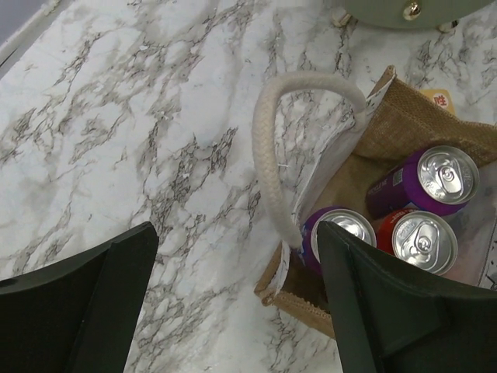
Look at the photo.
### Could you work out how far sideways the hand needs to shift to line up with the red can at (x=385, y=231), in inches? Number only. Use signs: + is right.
+4.8

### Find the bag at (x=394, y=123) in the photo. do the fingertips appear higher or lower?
lower

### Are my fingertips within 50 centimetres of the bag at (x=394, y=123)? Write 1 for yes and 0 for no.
1

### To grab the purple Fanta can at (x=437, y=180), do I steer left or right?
right

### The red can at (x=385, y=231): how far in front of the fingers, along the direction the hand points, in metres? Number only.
0.056

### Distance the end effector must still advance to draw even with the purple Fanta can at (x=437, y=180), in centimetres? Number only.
9.1

